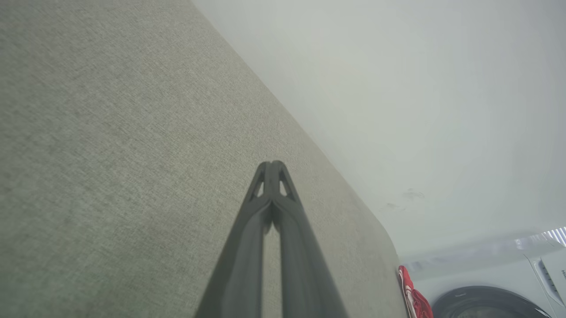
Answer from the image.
What's nearer the camera in this picture, the spot at pixel column 59, row 297 or the garment at pixel column 413, row 296?

The spot at pixel column 59, row 297

Is it more than 10 cm from the camera to the spot at pixel column 159, row 113? Reply YES or NO.

YES

What depth would a depth sensor at the camera report for the spot at pixel column 95, row 195? Report lengths in cm.

13.8 cm

Give the depth of the spot at pixel column 109, row 13 relative to the camera. Report lengths in cm.

20.4 cm

The spot at pixel column 210, row 233 is how far from the camera? Report lengths in cm.

18.8 cm

Which of the spot at pixel column 426, row 243 and the spot at pixel column 365, row 148 is the camera farther from?

The spot at pixel column 426, row 243

